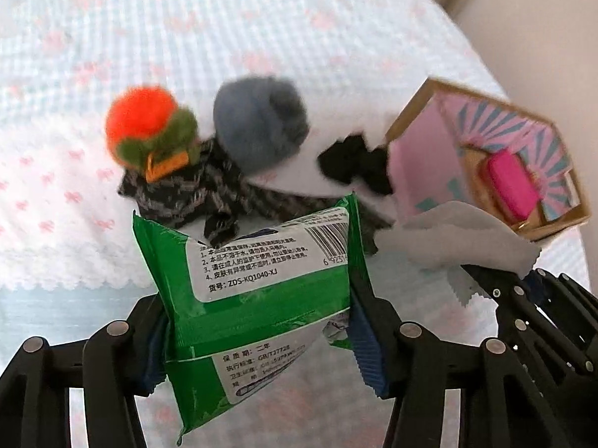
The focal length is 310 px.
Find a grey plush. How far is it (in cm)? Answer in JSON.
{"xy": [258, 112], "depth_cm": 22.9}
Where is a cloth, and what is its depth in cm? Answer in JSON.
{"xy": [211, 188], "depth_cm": 24.2}
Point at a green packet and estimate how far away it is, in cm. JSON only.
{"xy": [247, 305], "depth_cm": 8.7}
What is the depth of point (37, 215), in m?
0.219
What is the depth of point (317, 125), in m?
0.325
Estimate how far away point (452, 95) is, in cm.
26.3
